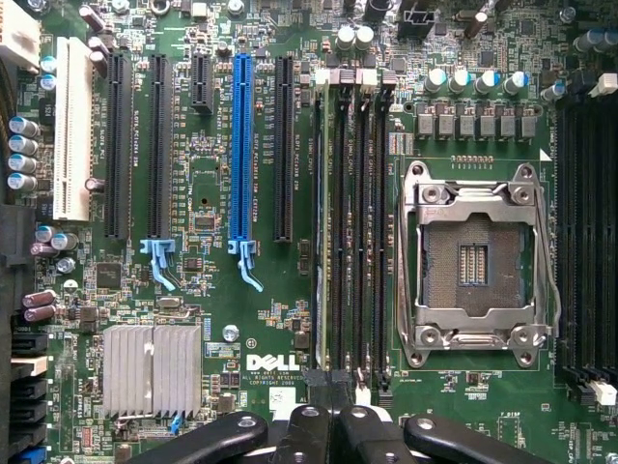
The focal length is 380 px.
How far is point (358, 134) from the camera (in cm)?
19.1
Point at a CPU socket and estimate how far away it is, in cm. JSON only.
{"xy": [475, 263], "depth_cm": 19.3}
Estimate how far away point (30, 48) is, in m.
0.18
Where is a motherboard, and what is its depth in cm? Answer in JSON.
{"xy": [261, 193], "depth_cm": 19.3}
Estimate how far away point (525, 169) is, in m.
0.20
